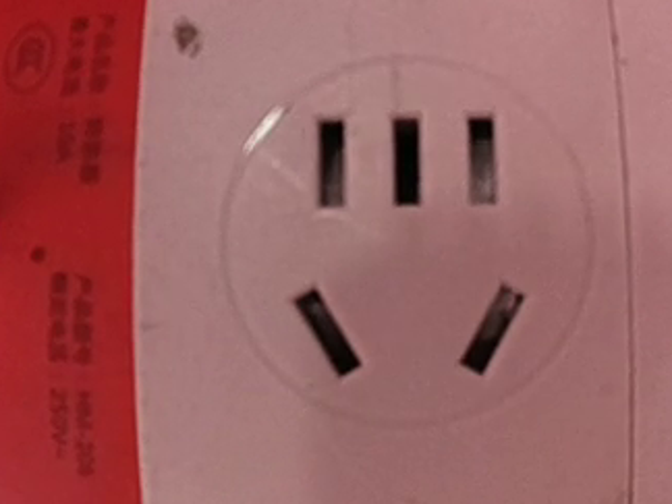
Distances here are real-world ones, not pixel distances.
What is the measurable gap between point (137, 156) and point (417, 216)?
2.5 centimetres

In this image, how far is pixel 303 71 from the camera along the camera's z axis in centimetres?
5.9

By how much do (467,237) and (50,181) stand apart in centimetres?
4.1

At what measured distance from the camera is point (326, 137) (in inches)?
2.36

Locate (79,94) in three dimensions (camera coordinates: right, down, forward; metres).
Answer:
(-0.026, -0.016, 0.068)

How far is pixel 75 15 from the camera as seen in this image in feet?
0.226

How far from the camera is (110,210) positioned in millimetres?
66

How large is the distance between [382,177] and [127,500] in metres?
0.039

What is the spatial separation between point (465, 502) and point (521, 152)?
30mm

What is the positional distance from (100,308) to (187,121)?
0.020 meters

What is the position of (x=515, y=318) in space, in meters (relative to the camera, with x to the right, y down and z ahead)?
(0.015, 0.005, 0.056)

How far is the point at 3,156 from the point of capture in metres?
0.068

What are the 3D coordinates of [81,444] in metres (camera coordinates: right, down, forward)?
(-0.025, 0.018, 0.064)

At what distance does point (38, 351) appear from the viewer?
65mm

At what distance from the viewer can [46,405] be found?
0.065 m

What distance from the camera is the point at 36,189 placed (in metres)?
0.067

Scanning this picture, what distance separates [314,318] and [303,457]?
1.2cm

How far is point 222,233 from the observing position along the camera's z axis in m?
0.059
